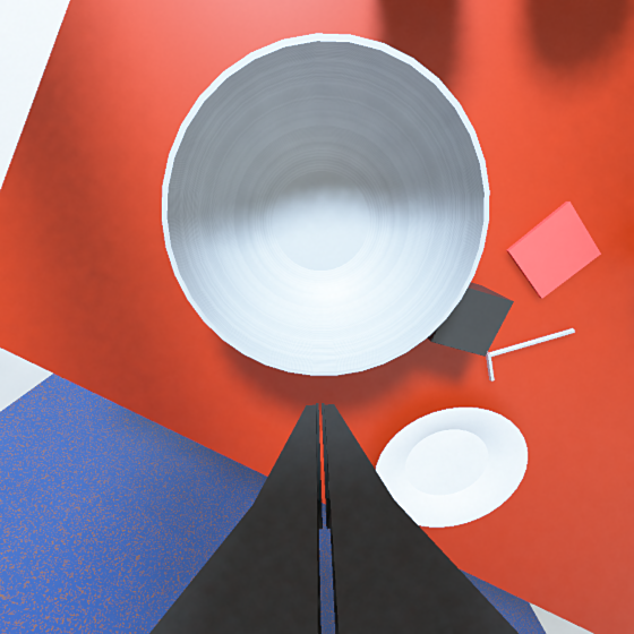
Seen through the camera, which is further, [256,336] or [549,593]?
[549,593]

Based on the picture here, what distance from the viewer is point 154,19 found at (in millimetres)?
220

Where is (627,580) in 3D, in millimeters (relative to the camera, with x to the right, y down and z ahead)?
(430, 364, 455)

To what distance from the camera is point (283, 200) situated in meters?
0.259

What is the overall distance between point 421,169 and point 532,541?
1.566 ft

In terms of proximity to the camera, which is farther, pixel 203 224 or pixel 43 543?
pixel 43 543

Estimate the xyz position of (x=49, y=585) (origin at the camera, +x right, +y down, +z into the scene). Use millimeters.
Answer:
(-310, 311, 380)

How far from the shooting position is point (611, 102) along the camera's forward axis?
9.82 inches

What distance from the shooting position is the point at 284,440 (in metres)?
0.345

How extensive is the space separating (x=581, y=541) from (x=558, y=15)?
56.2 cm

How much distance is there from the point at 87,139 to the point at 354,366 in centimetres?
25.6

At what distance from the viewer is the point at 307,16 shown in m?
0.223

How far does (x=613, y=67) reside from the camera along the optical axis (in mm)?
241

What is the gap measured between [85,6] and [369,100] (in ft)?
0.647

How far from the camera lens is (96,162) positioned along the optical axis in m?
0.247

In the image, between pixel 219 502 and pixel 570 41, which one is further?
pixel 219 502

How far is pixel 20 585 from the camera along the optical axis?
367 millimetres
